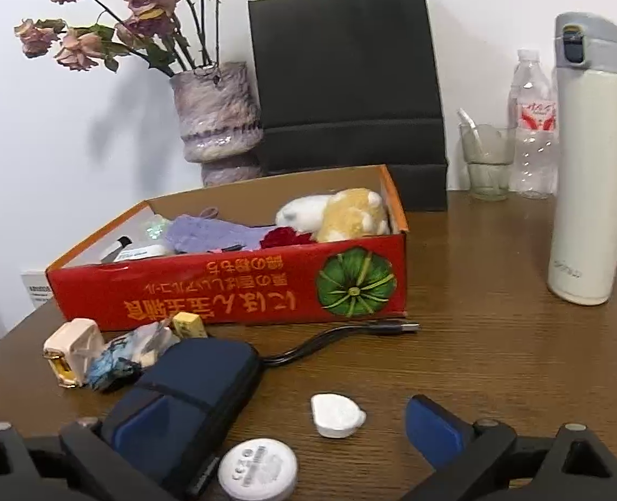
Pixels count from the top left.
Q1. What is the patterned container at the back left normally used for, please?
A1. Holding flowers

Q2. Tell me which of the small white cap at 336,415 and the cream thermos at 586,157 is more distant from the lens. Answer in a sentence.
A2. Of the pair the small white cap at 336,415 and the cream thermos at 586,157, the one farther out is the cream thermos.

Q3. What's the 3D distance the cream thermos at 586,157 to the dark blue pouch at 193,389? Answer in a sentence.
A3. The vector from the cream thermos at 586,157 to the dark blue pouch at 193,389 has a length of 309 mm.

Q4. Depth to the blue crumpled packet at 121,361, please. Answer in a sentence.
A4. The blue crumpled packet at 121,361 is at a depth of 249 mm.

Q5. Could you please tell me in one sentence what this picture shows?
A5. The picture shows a wooden table with assorted small items on it, seen from just behind a gripper's two fingers.

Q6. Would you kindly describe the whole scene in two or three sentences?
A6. A dark brown wooden table stands against a pale wall, with an open red box of soft and small items near its middle. Behind the box are a black bag and some dried-looking pink blooms, while a tall pale flask, a glass and a clear plastic bottle are on the right. In front are a dark blue zip-style case, a black cable and a few small white objects, with the gripper's dark fingers at the bottom edge.

